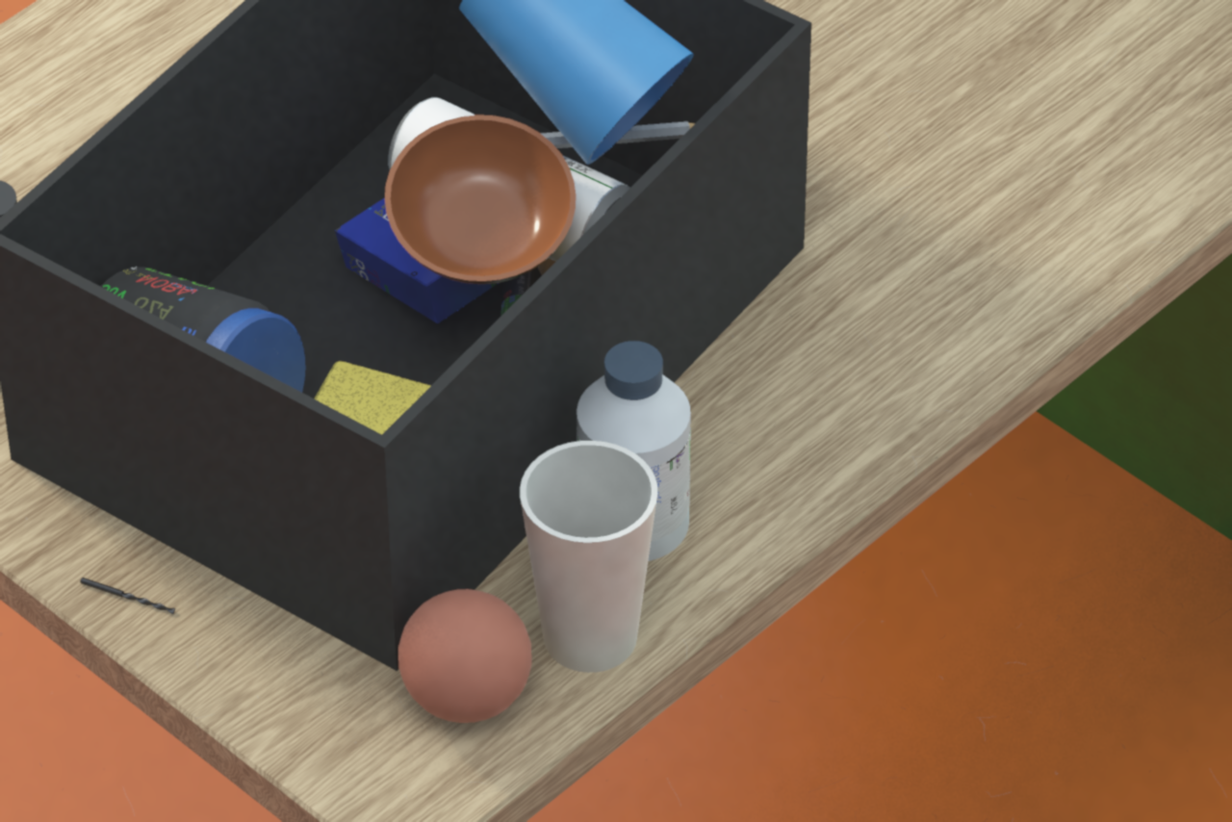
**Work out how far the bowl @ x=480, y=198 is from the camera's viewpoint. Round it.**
It's about 265cm away.

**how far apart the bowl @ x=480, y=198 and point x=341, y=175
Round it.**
My estimate is 19cm.

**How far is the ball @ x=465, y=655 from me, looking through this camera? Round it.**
Estimated at 250cm.

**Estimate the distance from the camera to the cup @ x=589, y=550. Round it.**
Depth: 249cm.

